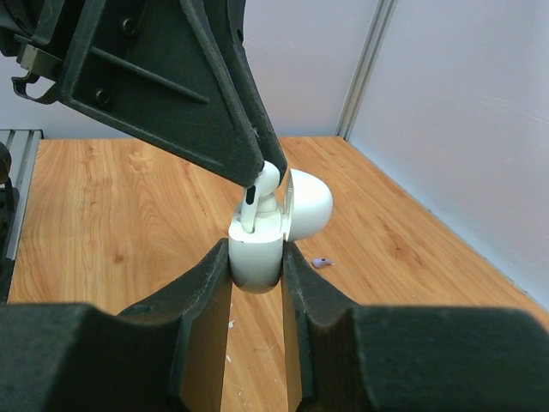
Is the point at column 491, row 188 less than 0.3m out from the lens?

no

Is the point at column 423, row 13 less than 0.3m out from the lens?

no

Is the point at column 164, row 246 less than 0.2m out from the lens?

no

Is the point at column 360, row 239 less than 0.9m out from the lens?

yes

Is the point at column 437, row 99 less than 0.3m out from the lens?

no

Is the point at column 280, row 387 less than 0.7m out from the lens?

yes

